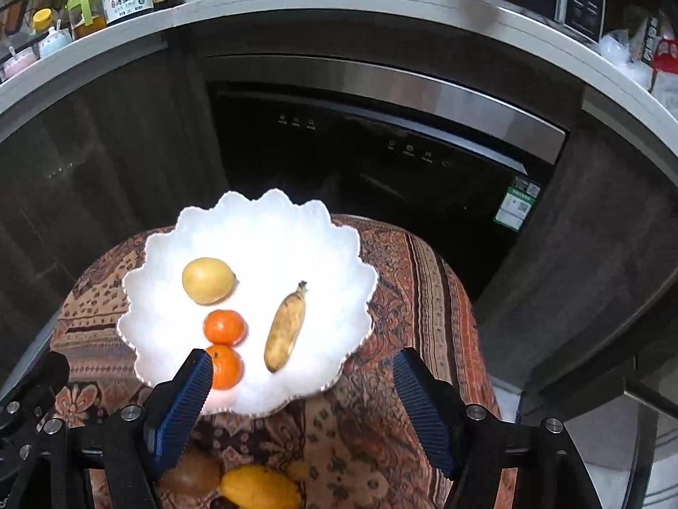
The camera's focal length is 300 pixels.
Q: Looking at this photo, which side of the yellow mango holds the built-in dishwasher, left or right?
Options: right | left
A: right
Q: Sorting objects by depth in ascending order, with depth measured from the camera, which comes last, the kiwi or the yellow round fruit near (207, 280)?
Options: the kiwi | the yellow round fruit
A: the yellow round fruit
Q: Suppose the built-in dishwasher and the yellow mango swapped positions. From the camera's view, which side of the yellow mango would the built-in dishwasher sit on, left or right?
Options: right | left
A: left
Q: Would the NumPy slice img[:, img.shape[1] // 2:] include the kiwi?
Options: yes | no
A: no
